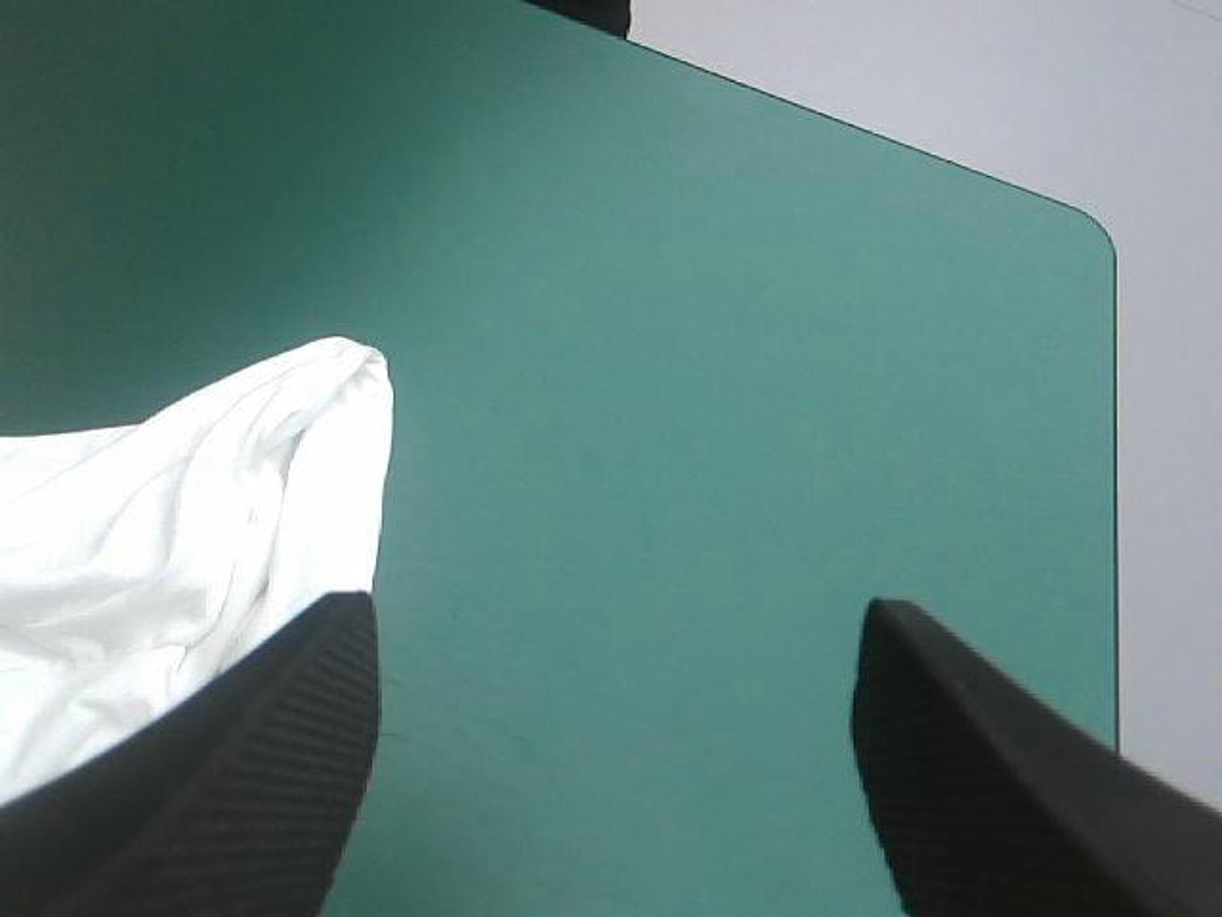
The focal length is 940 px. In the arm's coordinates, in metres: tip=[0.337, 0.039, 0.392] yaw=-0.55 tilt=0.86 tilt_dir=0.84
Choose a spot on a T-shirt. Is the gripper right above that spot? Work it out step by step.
T-shirt: pixel (172, 516)
Spot straight below the gripper: (446, 825)
Gap right in the image ≈ -0.129 m
Gap up in the image ≈ 0.117 m
Image right, in the arm's axes = (cos(yaw), sin(yaw)) = (cos(-0.55), sin(-0.55)) = (0.853, -0.523)
Image up, in the arm's axes = (-sin(yaw), cos(yaw)) = (0.523, 0.853)
Move = gap right × image right + gap up × image up = -0.129 × (0.853, -0.523) + 0.117 × (0.523, 0.853) = (-0.049, 0.167) m
New position = tip + move = (0.337, 0.039) + (-0.049, 0.167) = (0.288, 0.206) m
Distance to move = √((-0.049)² + 0.167²) = 0.174 m
Lined up (within 0.02 m)? 0.174 ≥ 0.02, so no
